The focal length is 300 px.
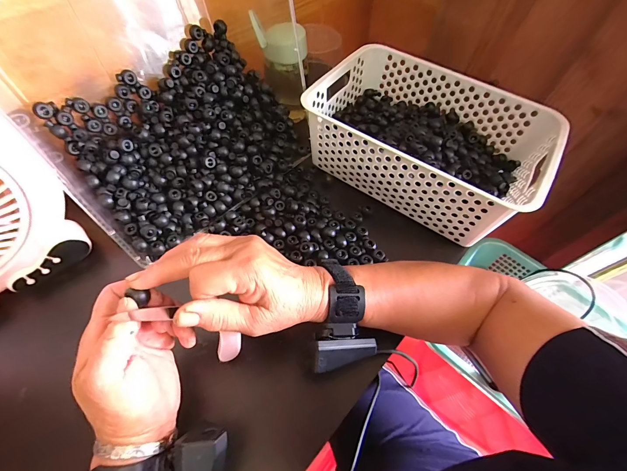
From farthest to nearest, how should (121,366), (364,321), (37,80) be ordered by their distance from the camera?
(37,80)
(364,321)
(121,366)

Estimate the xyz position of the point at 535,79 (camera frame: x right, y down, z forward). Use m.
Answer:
(0.386, -0.272, 0.518)

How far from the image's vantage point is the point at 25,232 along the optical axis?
1.050ft

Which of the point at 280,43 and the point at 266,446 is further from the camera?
the point at 280,43

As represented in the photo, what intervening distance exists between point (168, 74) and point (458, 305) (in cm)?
45.9

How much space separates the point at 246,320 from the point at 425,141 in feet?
1.13

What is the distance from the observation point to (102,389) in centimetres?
19.8

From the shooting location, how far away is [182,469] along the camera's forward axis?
21.4 cm

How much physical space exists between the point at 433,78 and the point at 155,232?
1.515 feet

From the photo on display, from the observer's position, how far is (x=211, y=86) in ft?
1.34

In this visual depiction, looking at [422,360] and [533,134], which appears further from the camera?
[422,360]

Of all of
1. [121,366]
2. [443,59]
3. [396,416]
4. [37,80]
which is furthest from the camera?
[443,59]

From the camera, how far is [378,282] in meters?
0.29

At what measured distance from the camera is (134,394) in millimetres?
210

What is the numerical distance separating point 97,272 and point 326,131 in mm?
355

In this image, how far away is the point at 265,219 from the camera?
0.41 m

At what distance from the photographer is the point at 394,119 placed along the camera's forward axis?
460 millimetres

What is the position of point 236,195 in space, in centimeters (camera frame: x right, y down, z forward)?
(-10.5, -5.5, 40.6)

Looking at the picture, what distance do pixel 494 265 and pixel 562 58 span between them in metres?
0.40

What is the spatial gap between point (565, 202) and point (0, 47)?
1040 mm

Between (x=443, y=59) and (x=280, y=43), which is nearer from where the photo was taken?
(x=280, y=43)

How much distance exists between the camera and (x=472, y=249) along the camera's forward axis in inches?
24.71

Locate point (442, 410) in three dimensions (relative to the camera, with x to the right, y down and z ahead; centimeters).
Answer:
(24.3, 32.9, 56.1)
